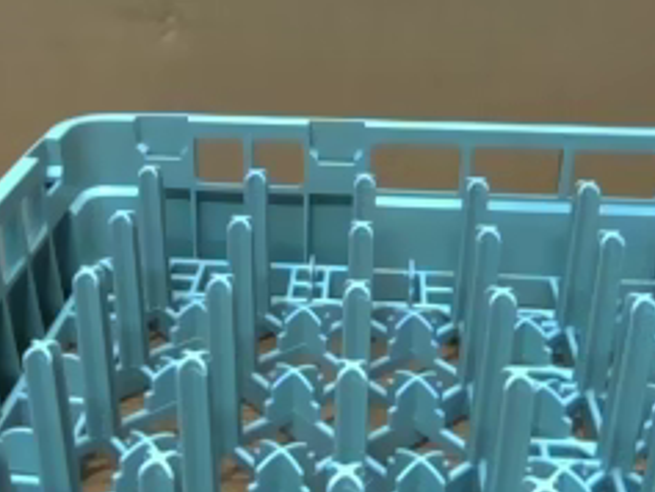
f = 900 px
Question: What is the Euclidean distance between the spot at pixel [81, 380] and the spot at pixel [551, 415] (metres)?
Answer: 0.207 m

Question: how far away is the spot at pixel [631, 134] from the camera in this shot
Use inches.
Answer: 18.3 in

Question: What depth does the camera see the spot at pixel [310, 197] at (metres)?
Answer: 0.489 m

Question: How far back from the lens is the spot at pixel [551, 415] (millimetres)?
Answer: 401 mm

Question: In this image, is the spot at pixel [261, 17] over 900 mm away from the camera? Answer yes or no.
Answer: No

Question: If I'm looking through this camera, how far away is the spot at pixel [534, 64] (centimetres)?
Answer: 58.5 cm

